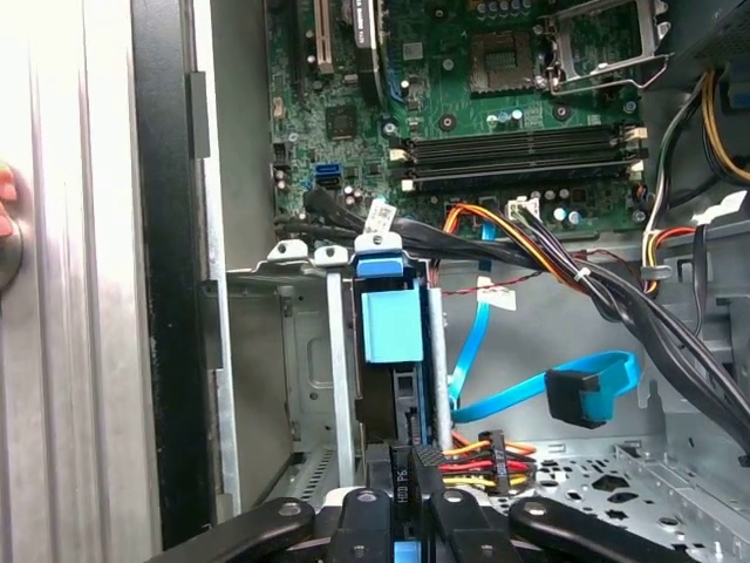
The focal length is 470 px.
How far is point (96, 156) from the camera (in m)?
0.35
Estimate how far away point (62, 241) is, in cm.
35.3
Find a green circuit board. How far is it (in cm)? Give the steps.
Location: (436, 38)
Edges: (271, 119), (639, 119)
Size in pixels = 639 - 271 = 368 px
Real size ≈ 24.5 cm
Depth = focal length × real size / size in pixels = 470 × 24.5 / 368 = 31.3 cm
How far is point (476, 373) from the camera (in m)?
0.33
